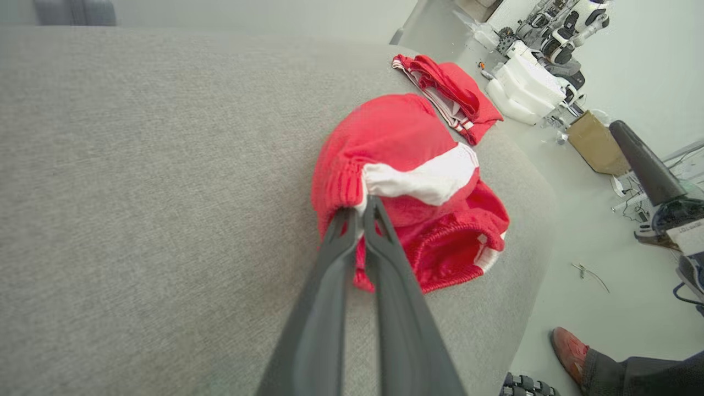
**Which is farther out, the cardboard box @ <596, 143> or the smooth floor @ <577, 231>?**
The cardboard box sits farther back.

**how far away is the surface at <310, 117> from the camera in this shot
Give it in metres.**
Somewhere near 0.278 m.

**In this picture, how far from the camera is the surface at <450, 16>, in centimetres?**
Somewhere near 296.1 cm.

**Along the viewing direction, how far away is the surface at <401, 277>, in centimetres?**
6.8 cm or so.

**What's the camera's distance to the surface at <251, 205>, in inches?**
Its depth is about 7.6 in.

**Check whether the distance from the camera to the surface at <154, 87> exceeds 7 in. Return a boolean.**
true

